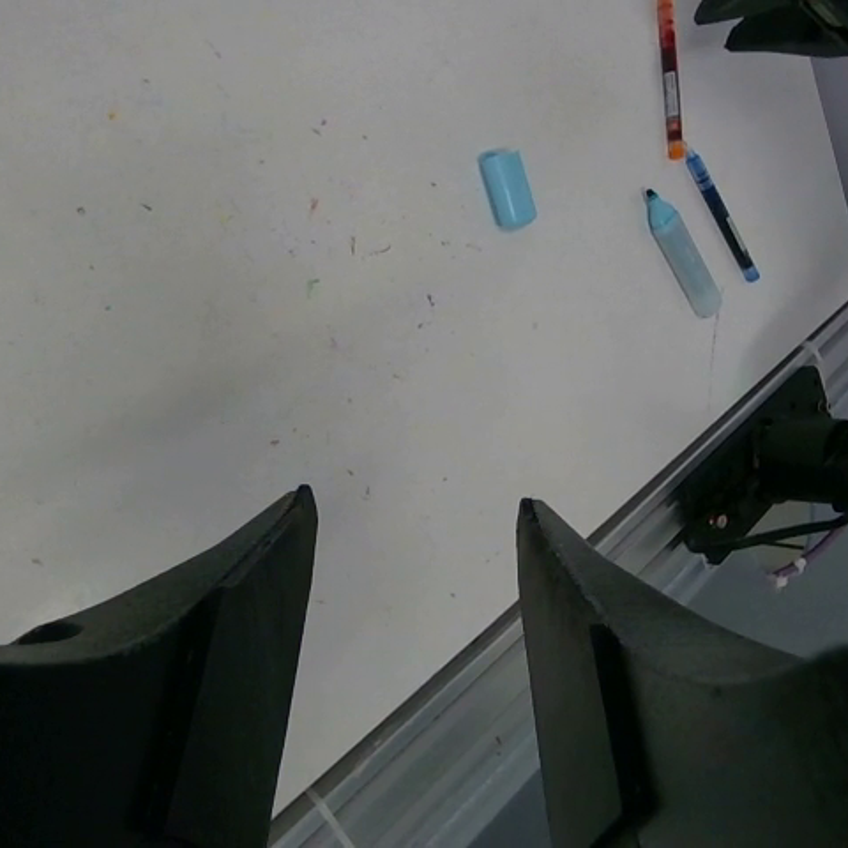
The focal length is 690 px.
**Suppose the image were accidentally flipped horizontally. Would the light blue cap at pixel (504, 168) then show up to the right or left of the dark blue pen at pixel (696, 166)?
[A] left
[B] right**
B

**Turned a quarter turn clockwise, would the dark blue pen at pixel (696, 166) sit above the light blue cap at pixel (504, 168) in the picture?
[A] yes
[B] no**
B

